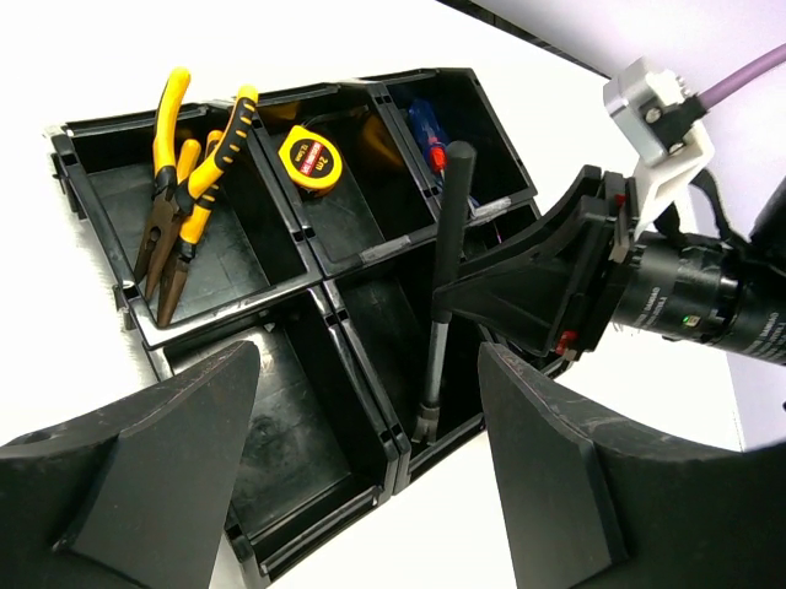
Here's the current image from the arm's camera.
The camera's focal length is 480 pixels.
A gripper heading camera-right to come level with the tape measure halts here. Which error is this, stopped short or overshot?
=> overshot
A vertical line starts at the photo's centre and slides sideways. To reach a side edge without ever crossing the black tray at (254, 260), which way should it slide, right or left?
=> right
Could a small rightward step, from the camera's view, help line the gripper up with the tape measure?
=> no
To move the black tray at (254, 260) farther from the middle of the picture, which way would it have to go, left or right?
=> left
